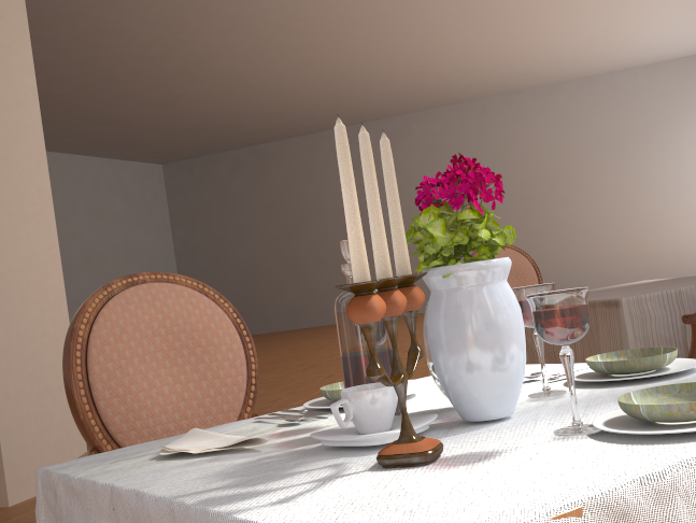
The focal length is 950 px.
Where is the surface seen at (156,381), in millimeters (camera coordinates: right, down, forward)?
(-362, 227, 1810)

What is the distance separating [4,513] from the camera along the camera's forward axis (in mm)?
4538

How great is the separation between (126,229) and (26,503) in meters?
15.2

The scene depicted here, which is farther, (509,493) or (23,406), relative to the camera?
(23,406)

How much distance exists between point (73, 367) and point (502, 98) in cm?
1740

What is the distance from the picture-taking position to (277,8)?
10702 millimetres

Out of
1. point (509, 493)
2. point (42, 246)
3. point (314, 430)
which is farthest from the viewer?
point (42, 246)

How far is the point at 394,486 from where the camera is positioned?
0.80m

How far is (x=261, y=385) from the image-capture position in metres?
8.96

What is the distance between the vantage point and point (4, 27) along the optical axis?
5174 millimetres

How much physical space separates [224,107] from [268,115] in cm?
147

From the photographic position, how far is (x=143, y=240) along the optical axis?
20073 millimetres

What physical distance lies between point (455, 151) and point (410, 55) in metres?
5.05

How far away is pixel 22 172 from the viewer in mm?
5138

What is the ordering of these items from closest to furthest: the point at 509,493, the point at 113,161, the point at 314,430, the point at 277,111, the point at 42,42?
the point at 509,493
the point at 314,430
the point at 42,42
the point at 277,111
the point at 113,161

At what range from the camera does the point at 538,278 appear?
4332mm

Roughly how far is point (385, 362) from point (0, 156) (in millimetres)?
4354

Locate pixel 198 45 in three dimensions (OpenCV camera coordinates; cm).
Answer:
(-185, -267, 1180)

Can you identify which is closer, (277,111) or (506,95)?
(277,111)

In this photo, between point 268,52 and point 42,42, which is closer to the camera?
point 42,42

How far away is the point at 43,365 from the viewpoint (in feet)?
16.7

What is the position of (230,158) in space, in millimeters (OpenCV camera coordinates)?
(-2527, -2216, 20586)

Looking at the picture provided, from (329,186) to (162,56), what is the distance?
803 centimetres
